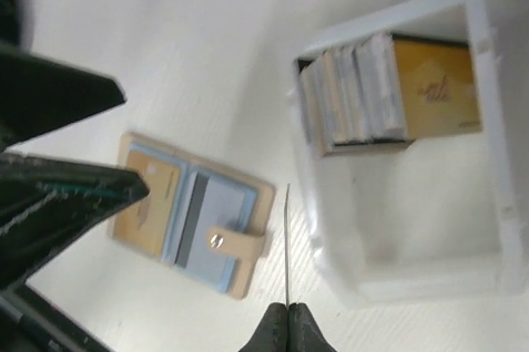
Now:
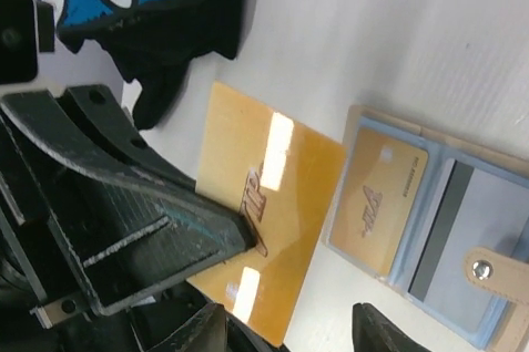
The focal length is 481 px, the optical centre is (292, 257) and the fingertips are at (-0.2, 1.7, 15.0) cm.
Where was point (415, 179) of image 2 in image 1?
[172, 187]
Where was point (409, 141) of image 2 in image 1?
[166, 160]
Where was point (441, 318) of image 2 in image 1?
[198, 277]
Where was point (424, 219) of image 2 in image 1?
[180, 214]
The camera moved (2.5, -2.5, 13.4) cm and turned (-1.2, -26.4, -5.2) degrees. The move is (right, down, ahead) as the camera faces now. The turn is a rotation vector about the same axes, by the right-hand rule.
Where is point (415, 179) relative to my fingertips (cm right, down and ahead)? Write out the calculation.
Same point in image 1: (172, 187)
Lens distortion: small, but the point shifts too little to triangulate reliably
Depth by eye: about 28.4 cm
Right of the camera = (x - centre x) * depth / focal length = (415 - 292) * 28.4 / 481 = 7.3 cm
Down from the camera = (y - centre y) * depth / focal length = (179 - 257) * 28.4 / 481 = -4.6 cm
From the fingertips = (right, down, depth) - fingertips = (7.3, -4.6, 28.4) - (-0.2, 1.7, 15.0) = (7.5, -6.3, 13.4) cm
Between the fingers? no
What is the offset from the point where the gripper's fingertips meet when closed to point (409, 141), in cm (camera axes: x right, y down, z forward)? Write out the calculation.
Same point in image 1: (166, 160)
Lens distortion: small
Without the rotation = (166, 160) rotated by (1.2, 26.4, 5.2) degrees = (401, 149)
Parallax in x = 401 - 409 = -8 px, too small to triangulate
Depth by eye: about 28.4 cm
Right of the camera = (x - centre x) * depth / focal length = (409 - 292) * 28.4 / 481 = 6.9 cm
Down from the camera = (y - centre y) * depth / focal length = (141 - 257) * 28.4 / 481 = -6.8 cm
From the fingertips = (right, down, depth) - fingertips = (6.9, -6.8, 28.4) - (-0.2, 1.7, 15.0) = (7.1, -8.5, 13.4) cm
Between the fingers? no
